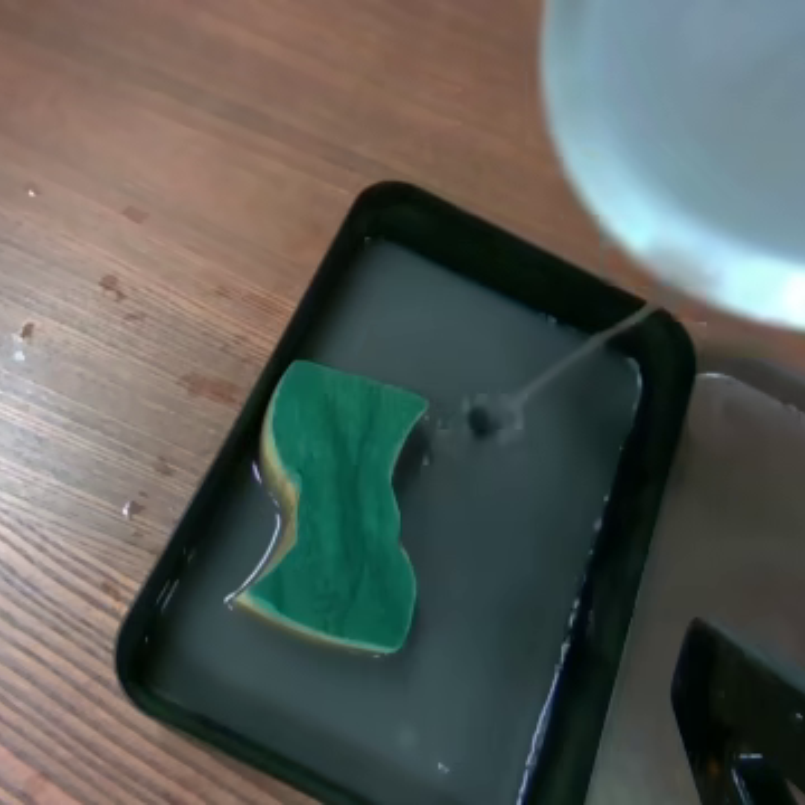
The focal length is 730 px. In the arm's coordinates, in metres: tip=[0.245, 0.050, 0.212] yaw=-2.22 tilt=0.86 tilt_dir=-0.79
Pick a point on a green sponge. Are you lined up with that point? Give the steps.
Green sponge: pixel (336, 584)
Where the gripper would land if it went straight down: (222, 690)
Offset right in the picture: about 0.043 m
Offset up in the picture: about 0.040 m
Picture right, in the arm's axes = (cos(yaw), sin(yaw)) = (cos(-2.22), sin(-2.22)) = (-0.605, -0.797)
Picture up, in the arm's axes = (-sin(yaw), cos(yaw)) = (0.797, -0.605)
Move = offset right * picture right + offset up * picture up = 0.043 * (-0.605, -0.797) + 0.040 * (0.797, -0.605) = (0.006, -0.058) m
Goal = tip + move = (0.245, 0.050) + (0.006, -0.058) = (0.251, -0.008) m
Length of the move = sqrt(0.006^2 + (-0.058)^2) = 0.058 m
Lined up (within 0.02 m)? 0.058 >= 0.02, so no
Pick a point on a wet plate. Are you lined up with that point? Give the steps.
Wet plate: pixel (443, 309)
Where the gripper would land if it went straight down: (222, 690)
Offset right in the picture: about 0.105 m
Offset up in the picture: about 0.189 m
Picture right, in the arm's axes = (cos(yaw), sin(yaw)) = (cos(-2.22), sin(-2.22)) = (-0.605, -0.797)
Picture up, in the arm's axes = (-sin(yaw), cos(yaw)) = (0.797, -0.605)
Move = offset right * picture right + offset up * picture up = 0.105 * (-0.605, -0.797) + 0.189 * (0.797, -0.605) = (0.087, -0.198) m
Goal = tip + move = (0.245, 0.050) + (0.087, -0.198) = (0.332, -0.148) m
Length of the move = sqrt(0.087^2 + (-0.198)^2) = 0.216 m
Lined up (within 0.02 m)? 0.216 >= 0.02, so no
